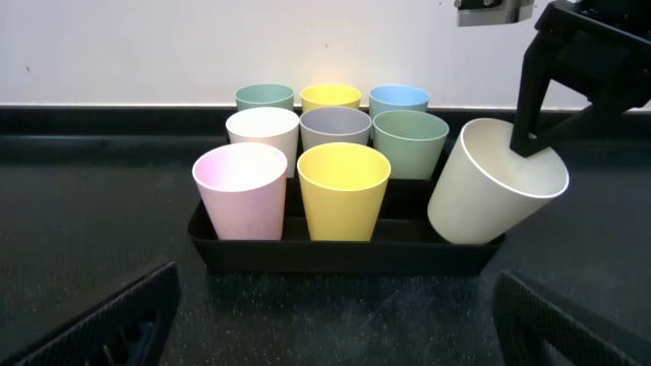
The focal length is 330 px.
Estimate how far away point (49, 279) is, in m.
0.279
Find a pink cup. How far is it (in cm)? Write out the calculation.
Pixel: (238, 171)
Edges: (239, 143), (239, 239)
Size in the image = 239 - 143 = 96 px
Actual size ≈ 8.0 cm
Distance from the camera = focal length * actual size / size in the image = 330 * 8.0 / 96 = 27.5 cm
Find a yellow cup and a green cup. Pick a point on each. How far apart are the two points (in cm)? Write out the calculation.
Yellow cup: pixel (344, 169), depth ≈ 29.5 cm
Green cup: pixel (401, 125), depth ≈ 35.8 cm
Gap across the image ≈ 8.4 cm
Depth gap = 35.8 - 29.5 = 6.3 cm
Straight-line distance = sqrt(gap across the image^2 + depth gap^2) = sqrt(8.4^2 + 6.3^2) = 10.5 cm
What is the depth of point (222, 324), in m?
0.244
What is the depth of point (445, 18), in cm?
41.9
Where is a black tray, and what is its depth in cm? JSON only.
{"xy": [405, 250], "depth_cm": 25.7}
